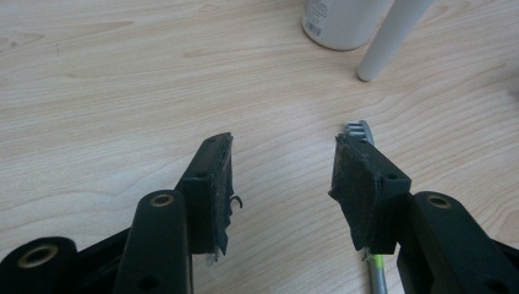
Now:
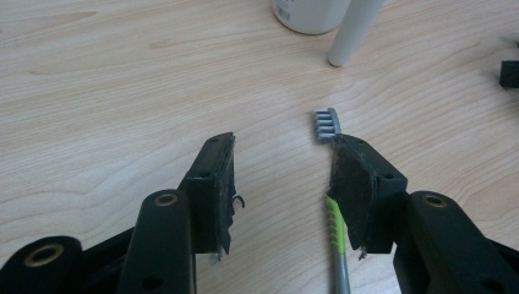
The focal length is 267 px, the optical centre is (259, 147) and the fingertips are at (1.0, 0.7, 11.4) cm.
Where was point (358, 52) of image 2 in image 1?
[386, 68]
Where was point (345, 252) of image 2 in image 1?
[382, 267]
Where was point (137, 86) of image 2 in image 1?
[171, 92]
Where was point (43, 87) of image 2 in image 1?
[80, 89]
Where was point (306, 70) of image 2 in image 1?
[336, 83]
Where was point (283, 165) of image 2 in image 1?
[315, 176]
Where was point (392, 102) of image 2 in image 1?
[422, 118]
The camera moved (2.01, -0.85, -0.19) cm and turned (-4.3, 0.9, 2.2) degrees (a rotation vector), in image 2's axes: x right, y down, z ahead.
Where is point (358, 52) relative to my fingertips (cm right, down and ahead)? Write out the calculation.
Match in image 1: (386, 68)
Lens distortion: small
Corrected for the turn = (386, 68) rotated by (4.3, -0.9, -2.2) degrees = (381, 41)
Shift in x = 381 - 358 = 23 px
Pixels from centre = 381 - 259 = 122 px
Depth = (focal length × move right - pixels from centre × move ahead) / shift = (267 × 2.01 - 122 × (-0.19)) / 23 = (536.67 - (-23.18)) / 23 = 559.85 / 23 = 24.3 cm
Right of the camera = (x - centre x) × depth / focal length = (358 - 259) × 24.3 / 267 = 9.0 cm
Down from the camera = (y - centre y) × depth / focal length = (52 - 147) × 24.3 / 267 = -8.6 cm
From the fingertips = (right, down, depth) - fingertips = (9.0, -8.6, 24.3) - (1.0, 0.7, 11.4) = (8.0, -9.3, 12.9) cm
Would the fingertips close on that exact spot? no
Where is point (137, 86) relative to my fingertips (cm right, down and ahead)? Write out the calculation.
Match in image 1: (171, 92)
Lens distortion: small
Corrected for the turn = (171, 92) rotated by (4.3, -0.9, -2.2) degrees = (162, 74)
Shift in x = 162 - 137 = 25 px
Pixels from centre = 162 - 259 = -97 px
Depth = (focal length × move right - pixels from centre × move ahead) / shift = (267 × 2.01 - (-97) × (-0.19)) / 25 = (536.67 - 18.43) / 25 = 518.24 / 25 = 20.7 cm
Right of the camera = (x - centre x) × depth / focal length = (137 - 259) × 20.7 / 267 = -9.5 cm
Down from the camera = (y - centre y) × depth / focal length = (86 - 147) × 20.7 / 267 = -4.7 cm
From the fingertips = (right, down, depth) - fingertips = (-9.5, -4.7, 20.7) - (1.0, 0.7, 11.4) = (-10.5, -5.4, 9.3) cm
Would the fingertips close on that exact spot? no
